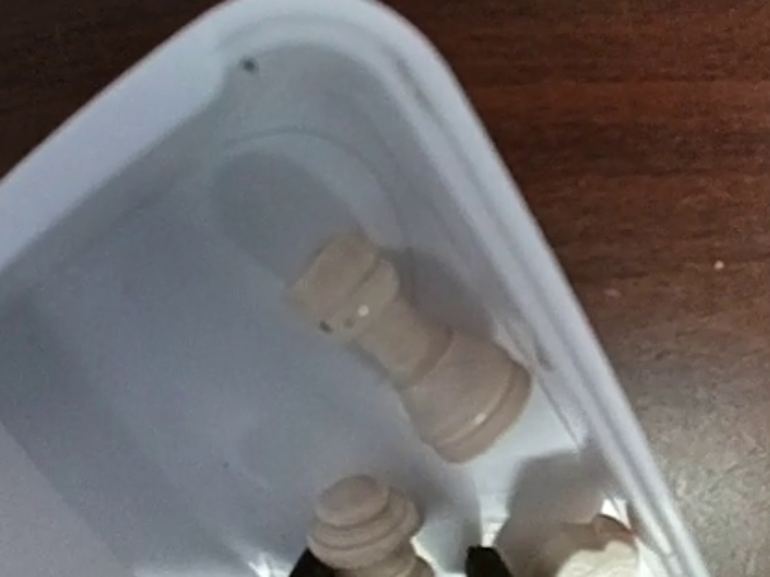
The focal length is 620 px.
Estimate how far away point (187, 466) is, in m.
0.089
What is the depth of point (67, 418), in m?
0.087
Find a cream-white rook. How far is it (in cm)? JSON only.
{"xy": [463, 391], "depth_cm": 7.6}
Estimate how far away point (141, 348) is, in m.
0.085
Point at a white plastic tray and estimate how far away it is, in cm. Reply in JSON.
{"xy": [60, 459], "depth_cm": 8.8}
